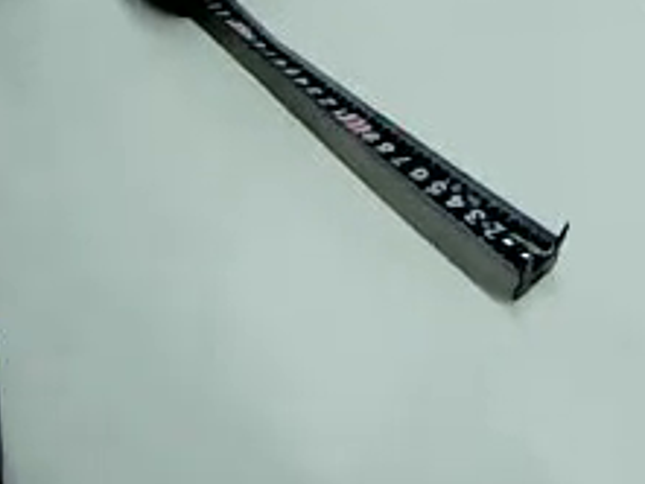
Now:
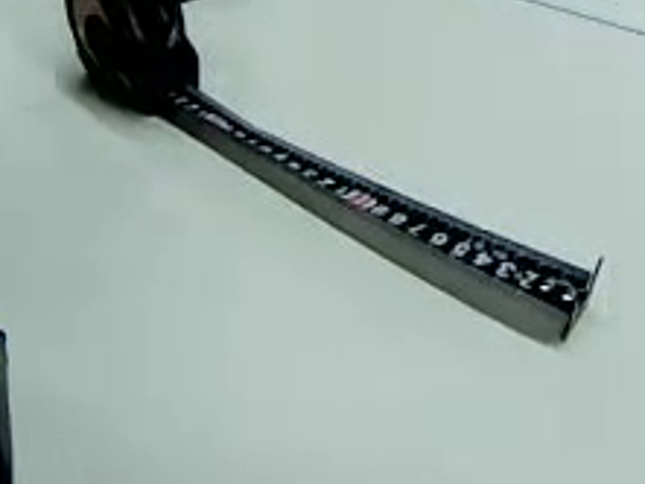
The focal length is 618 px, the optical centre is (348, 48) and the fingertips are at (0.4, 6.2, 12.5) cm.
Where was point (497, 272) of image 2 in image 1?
[465, 217]
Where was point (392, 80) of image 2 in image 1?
[425, 15]
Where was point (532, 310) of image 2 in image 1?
[490, 261]
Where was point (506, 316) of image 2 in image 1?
[465, 263]
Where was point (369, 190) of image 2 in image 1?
[365, 116]
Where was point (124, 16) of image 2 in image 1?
out of view
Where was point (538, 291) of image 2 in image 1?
[499, 244]
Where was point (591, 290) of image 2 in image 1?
[554, 254]
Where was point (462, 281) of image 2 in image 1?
[431, 220]
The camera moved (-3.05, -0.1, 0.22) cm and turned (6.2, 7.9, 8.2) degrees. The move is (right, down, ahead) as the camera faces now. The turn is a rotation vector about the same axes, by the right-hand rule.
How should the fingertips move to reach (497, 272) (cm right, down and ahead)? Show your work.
In image 1: (465, 217)
Lens distortion: large, but it mostly cancels out here
Corrected for the turn = (465, 217) rotated by (-6.2, -7.9, -8.2) degrees = (409, 274)
Disparity in x = 409 - 497 = -88 px
Pixels from centre = 409 - 348 = 61 px
Depth = (focal length × move right - pixels from centre × move ahead) / disparity = (618 × (-3.05) - 61 × 0.22) / (-88) = (-1884.9 - 13.42) / (-88) = -1898.32 / (-88) = 21.6 cm
Right of the camera ≈ 5.6 cm
Down from the camera ≈ 8.4 cm
Offset = (right, down, depth) - fingertips = (5.6, 8.4, 21.6) - (0.4, 6.2, 12.5) = (5.2, 2.2, 9.1) cm
Between the fingers? no
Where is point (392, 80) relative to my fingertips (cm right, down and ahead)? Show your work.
In image 1: (425, 15)
Lens distortion: small
Corrected for the turn = (425, 15) rotated by (-6.2, -7.9, -8.2) degrees = (339, 77)
Disparity in x = 339 - 392 = -53 px
Pixels from centre = 339 - 348 = -9 px
Depth = (focal length × move right - pixels from centre × move ahead) / disparity = (618 × (-3.05) - (-9) × 0.22) / (-53) = (-1884.9 - (-1.98)) / (-53) = -1882.92 / (-53) = 35.5 cm
Right of the camera = (x - centre x) × depth / focal length = (392 - 348) × 35.5 / 618 = 2.5 cm
Down from the camera = (y - centre y) × depth / focal length = (80 - 48) × 35.5 / 618 = 1.8 cm
Offset = (right, down, depth) - fingertips = (2.5, 1.8, 35.5) - (0.4, 6.2, 12.5) = (2.1, -4.4, 23.0) cm
Between the fingers? no
